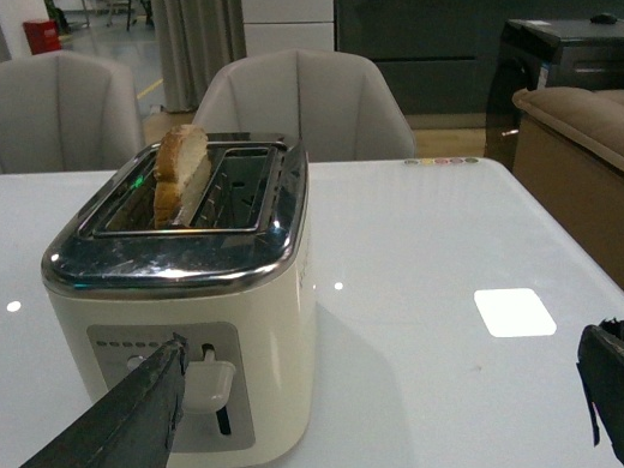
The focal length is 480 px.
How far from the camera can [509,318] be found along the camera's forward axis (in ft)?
1.634

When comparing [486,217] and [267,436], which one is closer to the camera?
[267,436]

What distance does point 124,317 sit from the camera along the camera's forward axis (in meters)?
0.253

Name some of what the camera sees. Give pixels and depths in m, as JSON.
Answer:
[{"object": "toaster lever", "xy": [214, 379], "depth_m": 0.249}]

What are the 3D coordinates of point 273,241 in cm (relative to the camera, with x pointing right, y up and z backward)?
(-2.2, -0.5, -27.8)

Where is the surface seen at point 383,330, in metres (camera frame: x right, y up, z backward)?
(0.073, -0.099, -0.488)

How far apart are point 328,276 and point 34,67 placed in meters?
0.879

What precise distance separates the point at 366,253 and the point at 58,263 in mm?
407

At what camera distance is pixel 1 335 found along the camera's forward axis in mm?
503

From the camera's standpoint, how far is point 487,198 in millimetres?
739

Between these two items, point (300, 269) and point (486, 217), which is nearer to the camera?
point (300, 269)

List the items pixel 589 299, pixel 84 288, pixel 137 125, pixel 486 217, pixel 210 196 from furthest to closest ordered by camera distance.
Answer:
pixel 137 125 > pixel 486 217 > pixel 589 299 > pixel 210 196 > pixel 84 288

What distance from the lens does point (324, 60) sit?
103.4cm

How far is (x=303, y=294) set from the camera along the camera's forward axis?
0.326 metres

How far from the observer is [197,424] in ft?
0.962

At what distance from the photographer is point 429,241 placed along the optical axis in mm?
636

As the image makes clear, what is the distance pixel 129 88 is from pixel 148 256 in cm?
88.7

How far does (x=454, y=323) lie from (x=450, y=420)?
0.125 metres
